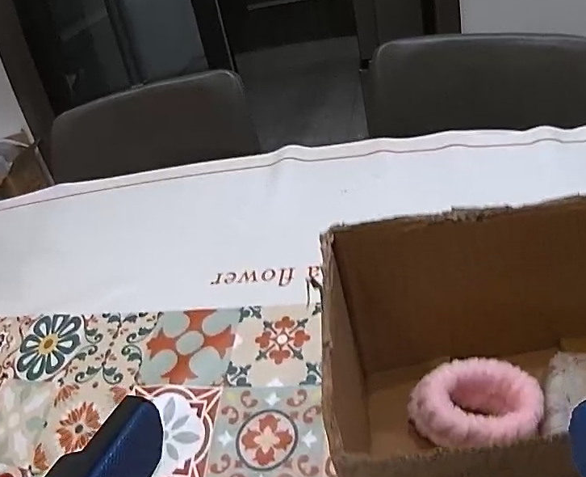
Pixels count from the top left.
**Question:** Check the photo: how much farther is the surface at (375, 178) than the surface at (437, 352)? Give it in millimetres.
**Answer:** 251 millimeters

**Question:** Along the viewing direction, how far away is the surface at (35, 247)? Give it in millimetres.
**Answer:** 678 millimeters

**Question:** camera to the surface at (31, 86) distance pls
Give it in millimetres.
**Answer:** 1675 millimeters

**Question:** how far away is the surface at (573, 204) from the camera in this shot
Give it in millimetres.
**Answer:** 267 millimeters

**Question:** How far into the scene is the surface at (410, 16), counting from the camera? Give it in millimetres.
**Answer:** 1462 millimeters

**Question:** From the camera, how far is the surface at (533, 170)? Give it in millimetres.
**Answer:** 555 millimeters

